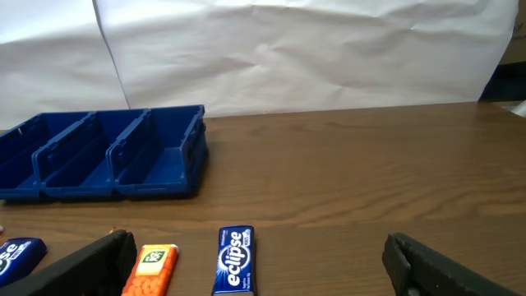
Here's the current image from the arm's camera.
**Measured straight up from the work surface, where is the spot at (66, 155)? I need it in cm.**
5.4 cm.

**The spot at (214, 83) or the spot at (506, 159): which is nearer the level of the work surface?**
The spot at (506, 159).

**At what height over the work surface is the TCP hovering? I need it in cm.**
16.8 cm.

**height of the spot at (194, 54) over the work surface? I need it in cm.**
14.4 cm.

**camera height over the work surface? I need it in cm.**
24.4 cm.

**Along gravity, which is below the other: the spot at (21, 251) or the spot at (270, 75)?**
The spot at (21, 251).

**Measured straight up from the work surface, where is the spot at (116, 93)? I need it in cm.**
7.3 cm.

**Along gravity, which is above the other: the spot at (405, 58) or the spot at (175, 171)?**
The spot at (405, 58).

